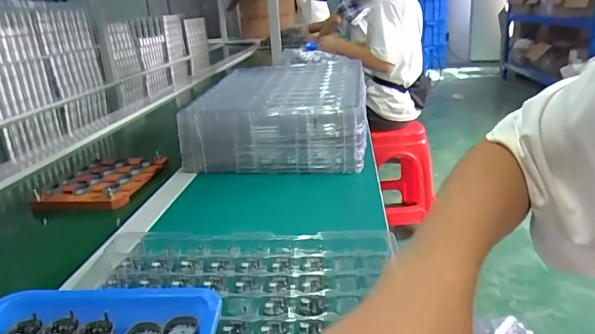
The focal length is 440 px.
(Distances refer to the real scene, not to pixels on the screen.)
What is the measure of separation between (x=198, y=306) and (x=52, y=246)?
97.8 cm

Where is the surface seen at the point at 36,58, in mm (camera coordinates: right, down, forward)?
(-822, -343, 1380)

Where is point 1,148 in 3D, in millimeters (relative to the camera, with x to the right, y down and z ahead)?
(-856, -54, 1268)

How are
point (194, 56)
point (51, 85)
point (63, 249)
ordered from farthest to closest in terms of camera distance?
1. point (194, 56)
2. point (51, 85)
3. point (63, 249)

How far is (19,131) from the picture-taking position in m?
1.31

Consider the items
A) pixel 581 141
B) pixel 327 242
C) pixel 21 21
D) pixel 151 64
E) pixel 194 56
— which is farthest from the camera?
pixel 194 56

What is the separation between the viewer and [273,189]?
0.70 metres

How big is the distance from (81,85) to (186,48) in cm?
117.5

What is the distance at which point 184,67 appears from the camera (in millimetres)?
2682

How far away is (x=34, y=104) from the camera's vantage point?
1.41 meters

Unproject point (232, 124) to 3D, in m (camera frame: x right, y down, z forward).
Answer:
(-0.103, -0.067, 0.692)

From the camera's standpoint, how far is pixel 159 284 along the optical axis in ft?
1.42

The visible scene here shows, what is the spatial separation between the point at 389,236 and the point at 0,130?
124.2 centimetres

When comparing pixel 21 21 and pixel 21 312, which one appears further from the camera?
pixel 21 21

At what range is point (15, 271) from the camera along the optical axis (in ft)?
3.62

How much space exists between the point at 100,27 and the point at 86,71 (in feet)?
0.75

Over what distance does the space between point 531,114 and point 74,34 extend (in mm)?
1669

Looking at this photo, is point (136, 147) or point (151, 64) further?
point (151, 64)

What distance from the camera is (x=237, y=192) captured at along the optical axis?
0.71m

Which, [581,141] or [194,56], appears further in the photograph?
[194,56]

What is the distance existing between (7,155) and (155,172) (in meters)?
0.81

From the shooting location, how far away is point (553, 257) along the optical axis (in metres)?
0.35

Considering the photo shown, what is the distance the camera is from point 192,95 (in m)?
1.78
